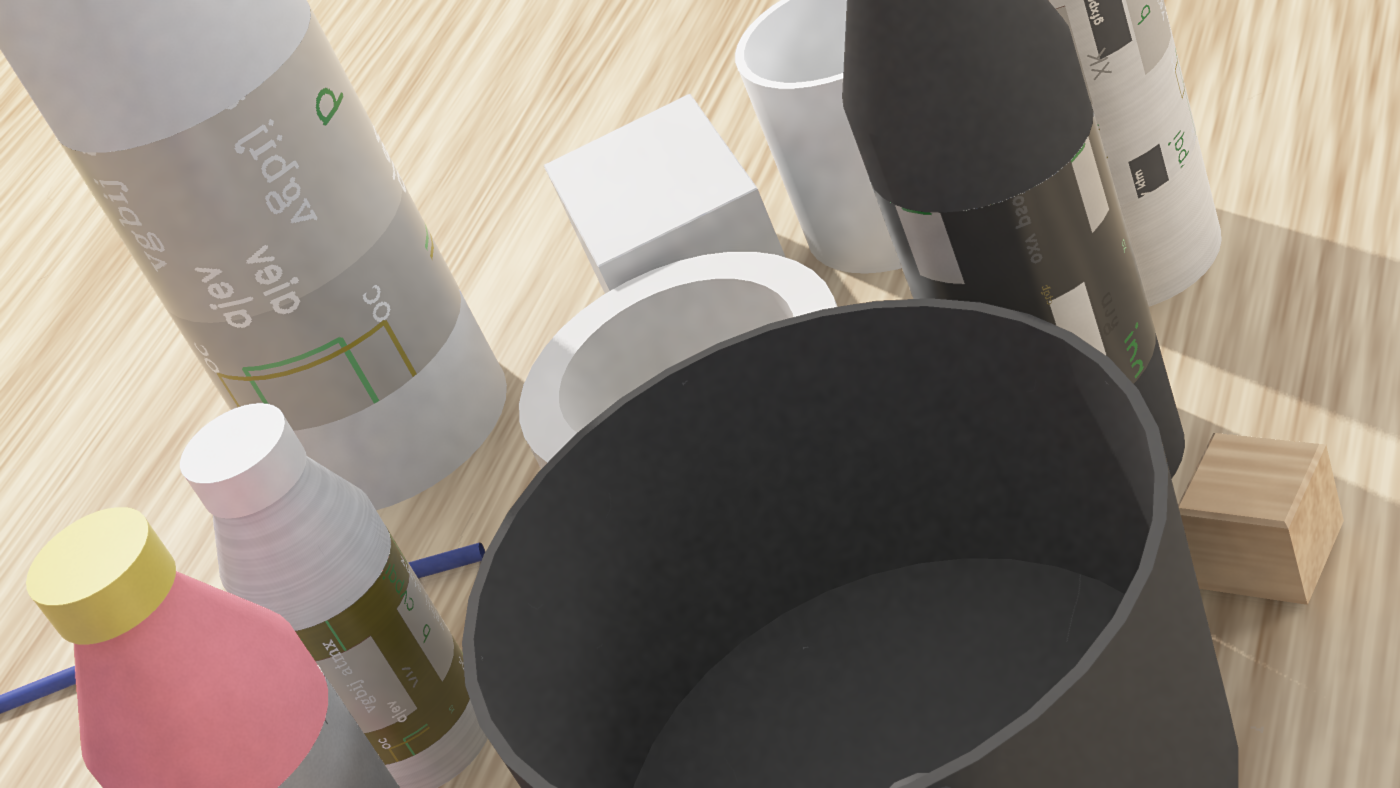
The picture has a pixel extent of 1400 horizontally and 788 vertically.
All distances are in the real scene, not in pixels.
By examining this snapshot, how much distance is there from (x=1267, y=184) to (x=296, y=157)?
0.308m

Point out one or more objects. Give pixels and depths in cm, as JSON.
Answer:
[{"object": "block", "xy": [1261, 516], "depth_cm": 54.2}]

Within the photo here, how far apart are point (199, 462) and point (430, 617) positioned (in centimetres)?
8.2

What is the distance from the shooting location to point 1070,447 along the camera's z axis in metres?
0.548

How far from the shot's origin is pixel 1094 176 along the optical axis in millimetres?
547

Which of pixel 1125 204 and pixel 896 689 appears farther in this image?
pixel 1125 204

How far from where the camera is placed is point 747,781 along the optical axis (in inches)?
22.48

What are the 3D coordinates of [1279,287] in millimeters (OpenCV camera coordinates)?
(176, -32, 652)

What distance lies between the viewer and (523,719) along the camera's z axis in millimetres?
526

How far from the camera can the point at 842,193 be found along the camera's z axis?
0.710 m

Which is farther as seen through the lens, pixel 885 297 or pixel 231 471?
pixel 885 297

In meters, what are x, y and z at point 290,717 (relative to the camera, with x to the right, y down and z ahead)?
(-0.095, 0.075, 0.497)

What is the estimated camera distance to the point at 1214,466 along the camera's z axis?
1.840ft

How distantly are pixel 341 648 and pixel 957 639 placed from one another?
6.56 inches

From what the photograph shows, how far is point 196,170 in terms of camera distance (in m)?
0.641

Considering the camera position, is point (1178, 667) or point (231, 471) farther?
point (231, 471)

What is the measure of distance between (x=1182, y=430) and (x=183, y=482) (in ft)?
1.198

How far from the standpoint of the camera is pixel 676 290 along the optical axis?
0.679 meters
